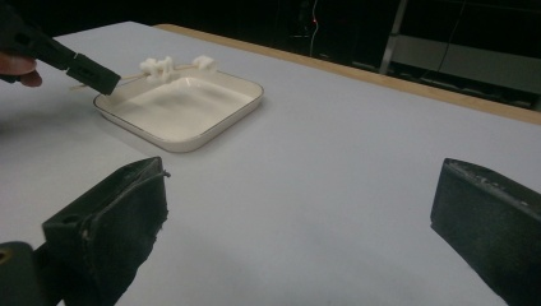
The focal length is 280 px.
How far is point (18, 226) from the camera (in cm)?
19.4
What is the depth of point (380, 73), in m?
1.639
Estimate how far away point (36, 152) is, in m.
0.256
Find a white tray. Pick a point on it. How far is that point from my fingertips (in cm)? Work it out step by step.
Where the fingertips would meet: at (291, 174), depth: about 11.2 cm
White tray: at (177, 112), depth: about 31.8 cm
Forward = object depth - fingertip depth = 31.8 - 11.2 = 20.6 cm
Right of the fingertips: about -11.4 cm
Down from the fingertips: about -5.5 cm
Distance = sqrt(forward^2 + right^2 + down^2) = sqrt(20.6^2 + (-11.4)^2 + (-5.5)^2) = 24.2 cm
